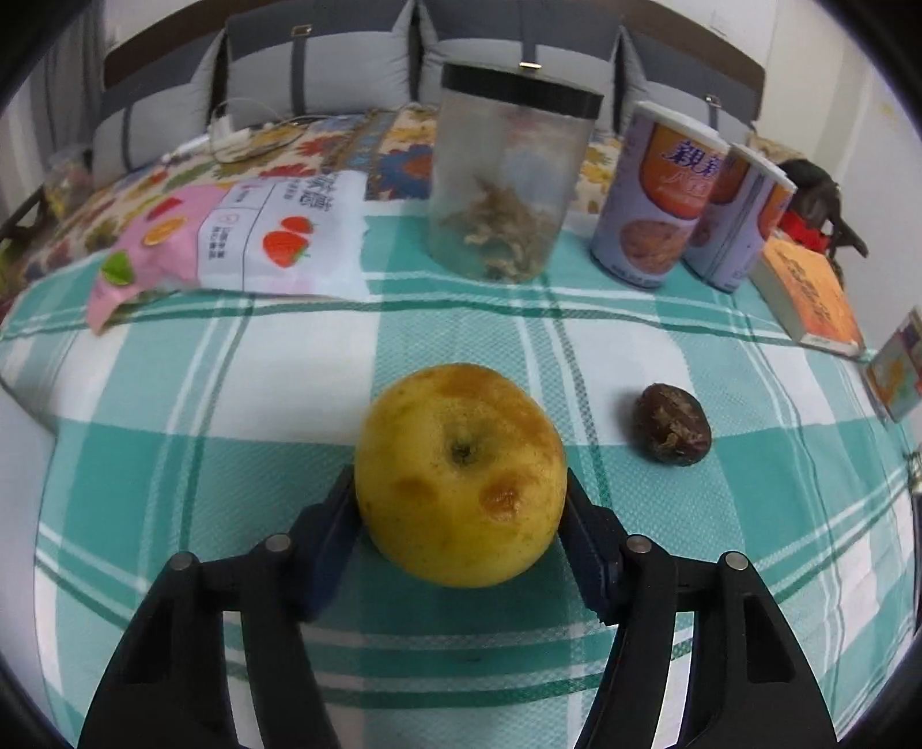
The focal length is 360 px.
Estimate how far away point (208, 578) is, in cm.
6.0
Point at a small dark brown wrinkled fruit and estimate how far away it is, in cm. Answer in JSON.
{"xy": [673, 431], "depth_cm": 12.6}
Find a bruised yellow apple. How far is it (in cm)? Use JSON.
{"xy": [461, 479], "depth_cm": 8.2}
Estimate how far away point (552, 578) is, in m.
0.110
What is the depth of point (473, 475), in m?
0.082
